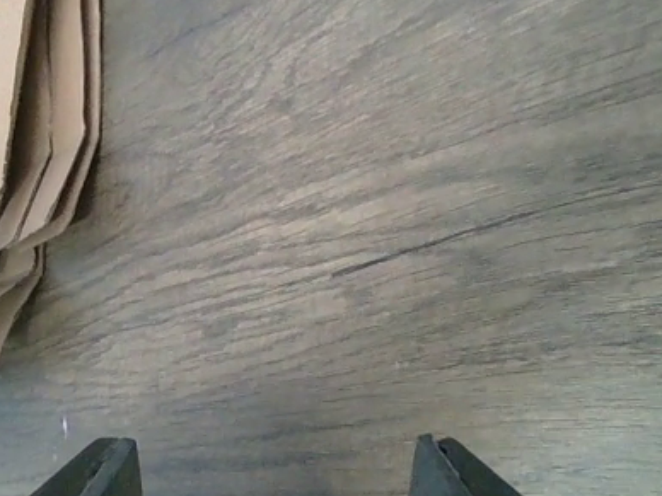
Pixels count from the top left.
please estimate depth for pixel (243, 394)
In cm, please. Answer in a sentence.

The estimated depth of pixel (243, 394) from the camera is 26.4 centimetres.

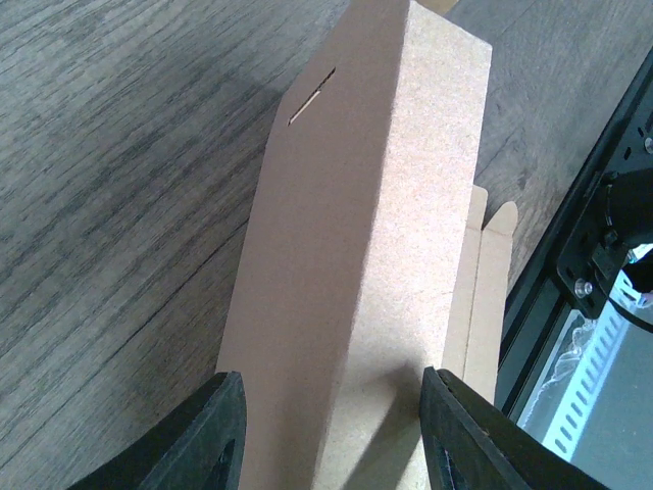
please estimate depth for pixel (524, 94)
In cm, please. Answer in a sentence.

The estimated depth of pixel (524, 94) from the camera is 32.3 centimetres.

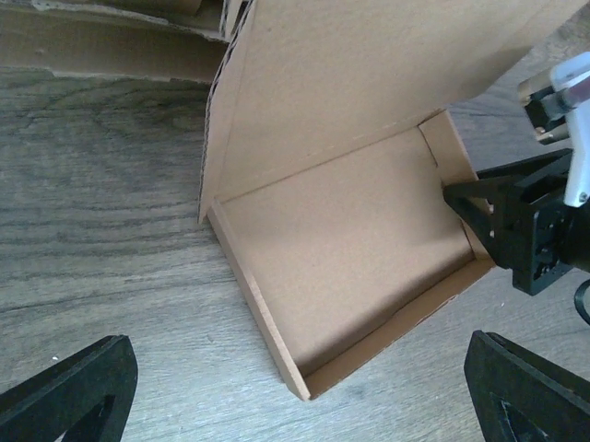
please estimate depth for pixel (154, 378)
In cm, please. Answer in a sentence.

The estimated depth of pixel (154, 378) from the camera is 21.2 centimetres.

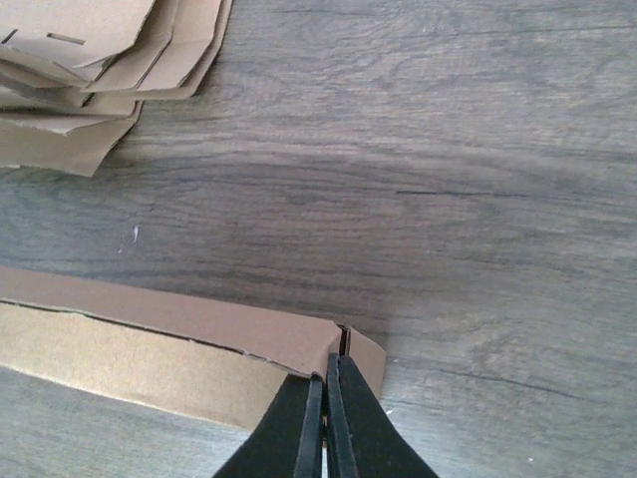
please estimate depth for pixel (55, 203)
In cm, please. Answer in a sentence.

The estimated depth of pixel (55, 203) from the camera is 30.9 centimetres.

